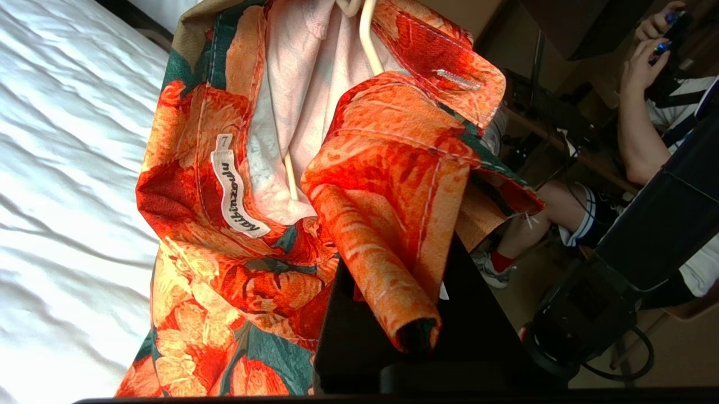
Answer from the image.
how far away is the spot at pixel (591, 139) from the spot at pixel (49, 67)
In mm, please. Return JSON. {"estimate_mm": 1302}
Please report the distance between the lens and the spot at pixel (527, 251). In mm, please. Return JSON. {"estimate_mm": 1509}
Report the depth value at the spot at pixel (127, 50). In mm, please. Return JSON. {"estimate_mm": 704}
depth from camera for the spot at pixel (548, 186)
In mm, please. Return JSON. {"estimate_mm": 1215}
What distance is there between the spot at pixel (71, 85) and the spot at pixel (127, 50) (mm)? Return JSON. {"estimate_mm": 173}
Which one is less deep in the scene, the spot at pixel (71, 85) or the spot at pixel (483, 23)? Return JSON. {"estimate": "spot at pixel (71, 85)"}
